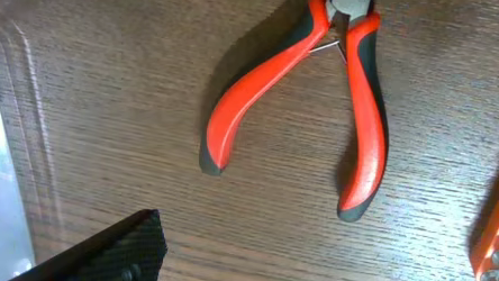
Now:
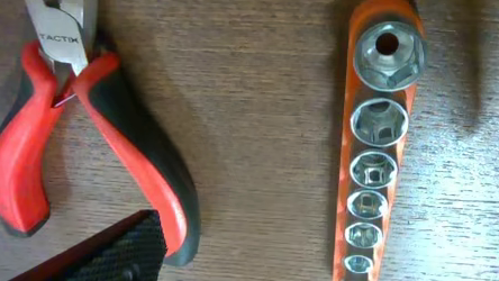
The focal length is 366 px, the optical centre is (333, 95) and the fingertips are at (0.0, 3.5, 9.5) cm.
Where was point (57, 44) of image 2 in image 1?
out of view
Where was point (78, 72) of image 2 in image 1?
[353, 23]
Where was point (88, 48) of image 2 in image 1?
[369, 5]
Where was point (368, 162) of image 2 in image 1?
out of view
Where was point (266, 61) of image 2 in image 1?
[497, 41]
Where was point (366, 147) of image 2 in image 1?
out of view
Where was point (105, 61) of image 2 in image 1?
[375, 17]
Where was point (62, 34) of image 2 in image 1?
out of view
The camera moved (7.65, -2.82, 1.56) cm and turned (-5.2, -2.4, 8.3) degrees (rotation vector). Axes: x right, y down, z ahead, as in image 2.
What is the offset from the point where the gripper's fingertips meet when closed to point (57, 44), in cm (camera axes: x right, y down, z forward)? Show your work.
Match in image 1: out of view, so can't triangulate
Depth by eye ≈ 9.5 cm
Right of the camera = (x - centre x) · depth / focal length = (57 - 333) · 9.5 / 366 = -7.2 cm
Down from the camera = (y - centre y) · depth / focal length = (44 - 95) · 9.5 / 366 = -1.3 cm
From the fingertips = (right, down, depth) - fingertips = (-7.2, -1.3, 9.5) - (0.0, 3.5, 9.5) = (-7.2, -4.8, 0.0) cm
Would closing now pinch that exact spot? no
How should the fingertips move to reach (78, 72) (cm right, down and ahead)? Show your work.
Match in image 1: (353, 23)
Lens distortion: small
Without the rotation = (353, 23) rotated by (5.2, 2.4, -8.3) degrees = (356, -16)
Parallax in x = 356 - 78 = 278 px
Pixels from centre = 356 - 333 = 23 px
Depth = (focal length · move right - pixels from centre · move ahead) / parallax = (366 · 7.65 - 23 · 1.56) / 278 = (2799.9 - 35.88) / 278 = 2764.02 / 278 = 9.9 cm
Right of the camera = (x - centre x) · depth / focal length = (78 - 333) · 9.9 / 366 = -6.9 cm
Down from the camera = (y - centre y) · depth / focal length = (72 - 95) · 9.9 / 366 = -0.6 cm
From the fingertips = (right, down, depth) - fingertips = (-6.9, -0.6, 9.9) - (0.0, 3.5, 9.5) = (-6.9, -4.1, 0.4) cm
Would closing now pinch that exact spot? no
